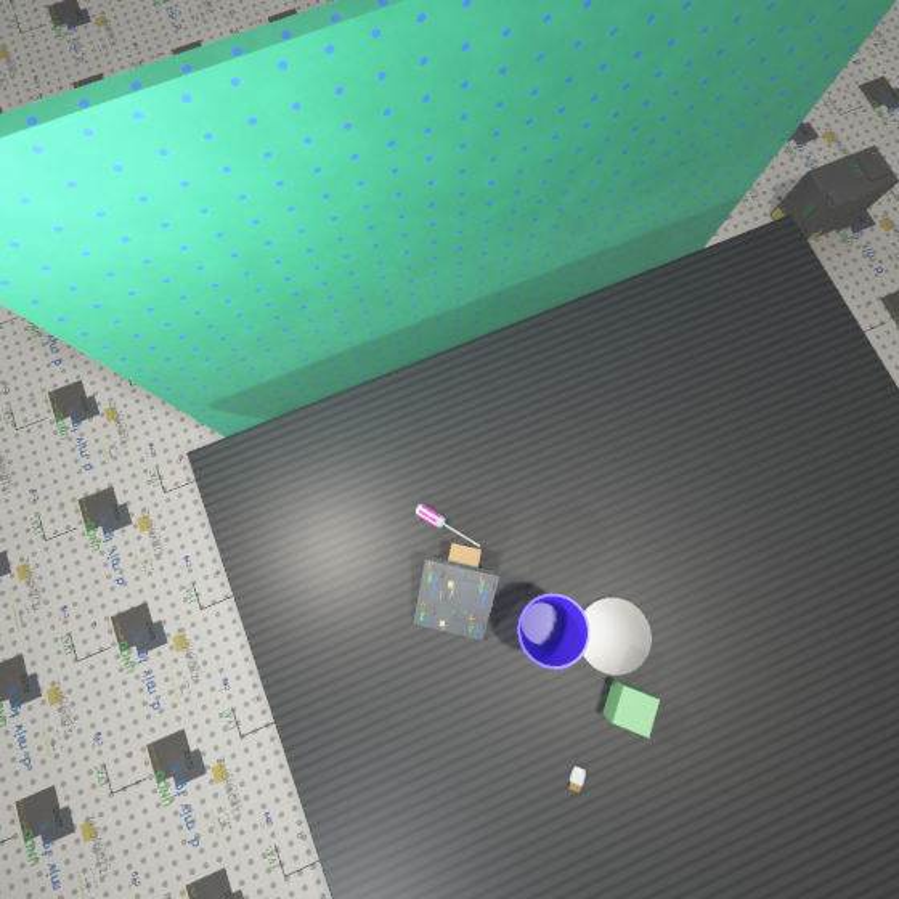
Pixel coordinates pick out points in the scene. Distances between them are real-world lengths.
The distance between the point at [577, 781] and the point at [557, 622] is 0.196 metres.
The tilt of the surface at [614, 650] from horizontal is 0 degrees.
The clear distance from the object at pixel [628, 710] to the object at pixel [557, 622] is 0.081 metres.
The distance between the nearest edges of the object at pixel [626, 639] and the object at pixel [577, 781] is 0.122 metres.
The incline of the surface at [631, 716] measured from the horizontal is 0 degrees.
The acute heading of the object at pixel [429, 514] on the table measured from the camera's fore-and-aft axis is 58 degrees.
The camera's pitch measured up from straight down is 12 degrees.
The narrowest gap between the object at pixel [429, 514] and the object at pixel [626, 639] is 0.167 metres.
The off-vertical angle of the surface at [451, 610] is 53 degrees.
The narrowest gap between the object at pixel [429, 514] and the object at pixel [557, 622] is 0.100 metres.
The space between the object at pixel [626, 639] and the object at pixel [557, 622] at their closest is 0.019 metres.
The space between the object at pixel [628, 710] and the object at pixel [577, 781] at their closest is 0.072 metres.
